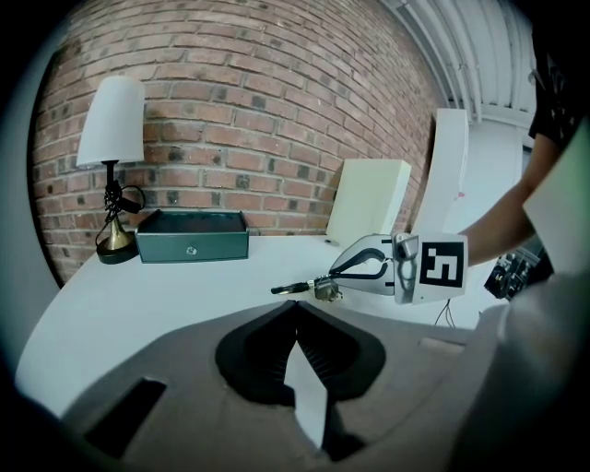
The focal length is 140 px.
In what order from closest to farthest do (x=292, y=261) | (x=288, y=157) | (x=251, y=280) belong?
1. (x=251, y=280)
2. (x=292, y=261)
3. (x=288, y=157)

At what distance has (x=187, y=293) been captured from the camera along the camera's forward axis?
7.59 inches

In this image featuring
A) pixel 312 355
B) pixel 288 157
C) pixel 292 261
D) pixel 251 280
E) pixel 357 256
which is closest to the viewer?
pixel 312 355

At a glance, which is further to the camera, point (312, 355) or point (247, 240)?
point (247, 240)

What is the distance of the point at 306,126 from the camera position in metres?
0.384

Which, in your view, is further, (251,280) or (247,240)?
(247,240)

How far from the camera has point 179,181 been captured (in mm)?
293

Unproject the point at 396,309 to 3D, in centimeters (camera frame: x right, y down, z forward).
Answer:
(23.2, 17.3, 25.4)

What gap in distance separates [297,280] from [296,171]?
33.8cm

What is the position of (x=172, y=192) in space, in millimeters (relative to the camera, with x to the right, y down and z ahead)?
(-330, -112, 295)

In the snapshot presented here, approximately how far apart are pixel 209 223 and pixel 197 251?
7.3 cm

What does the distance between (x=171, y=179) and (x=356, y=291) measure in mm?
546

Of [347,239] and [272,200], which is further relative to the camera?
[347,239]

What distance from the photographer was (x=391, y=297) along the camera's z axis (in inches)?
11.44

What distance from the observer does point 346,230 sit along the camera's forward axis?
0.495 m

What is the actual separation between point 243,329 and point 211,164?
15.77 inches

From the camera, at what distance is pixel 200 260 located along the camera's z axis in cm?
26.9

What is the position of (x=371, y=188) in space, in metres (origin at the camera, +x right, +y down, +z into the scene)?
(0.238, -0.141, 0.391)

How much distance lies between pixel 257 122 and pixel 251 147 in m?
0.078

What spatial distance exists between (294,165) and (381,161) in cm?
27.1

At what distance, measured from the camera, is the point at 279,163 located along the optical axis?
0.401 metres

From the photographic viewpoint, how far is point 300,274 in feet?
1.040

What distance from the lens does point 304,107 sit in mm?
353
